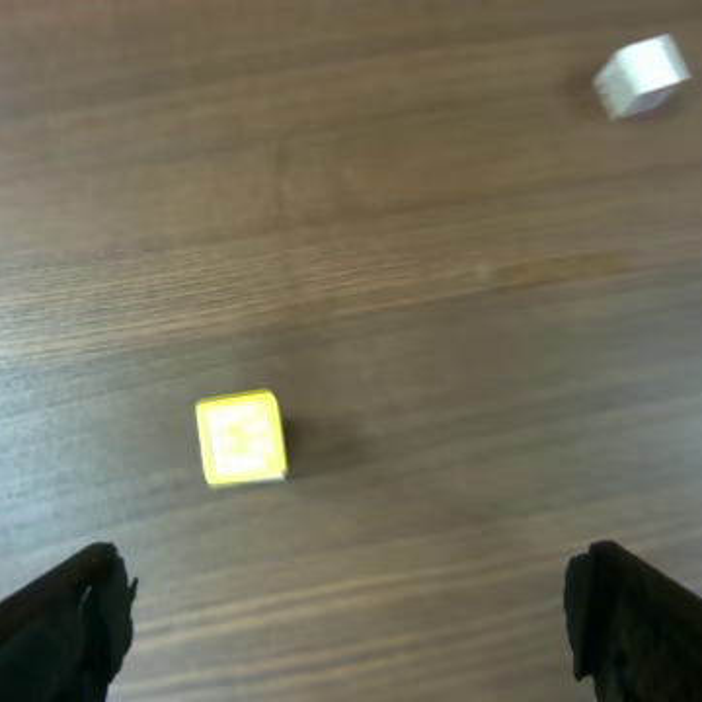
Q: fingertip offset to the pale wooden cube at (x=644, y=71) in gripper frame?
16.2 cm right, 5.9 cm up, 32.3 cm forward.
Current distance from fingertips to the yellow cube at (x=236, y=418)?
14.7 cm.
